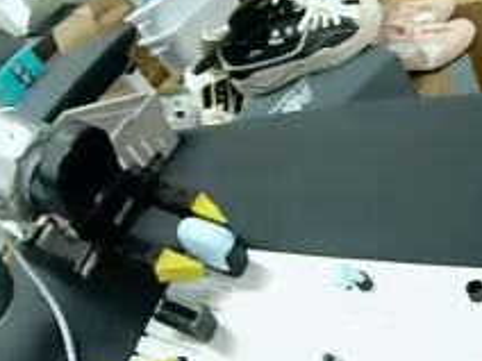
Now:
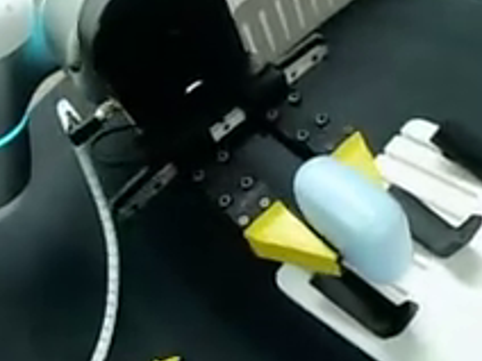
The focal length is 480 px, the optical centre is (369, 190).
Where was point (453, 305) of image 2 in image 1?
out of view
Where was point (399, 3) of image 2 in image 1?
[196, 149]
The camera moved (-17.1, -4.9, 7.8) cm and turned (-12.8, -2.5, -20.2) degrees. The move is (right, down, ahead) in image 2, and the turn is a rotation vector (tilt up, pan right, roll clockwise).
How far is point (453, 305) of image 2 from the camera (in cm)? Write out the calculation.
Same point in image 1: out of view, so can't triangulate
Estimated depth ~ 26.8 cm
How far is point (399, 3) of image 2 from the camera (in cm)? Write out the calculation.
Same point in image 1: (196, 149)
Lens distortion: too large to triangulate
Estimated depth ~ 47.3 cm
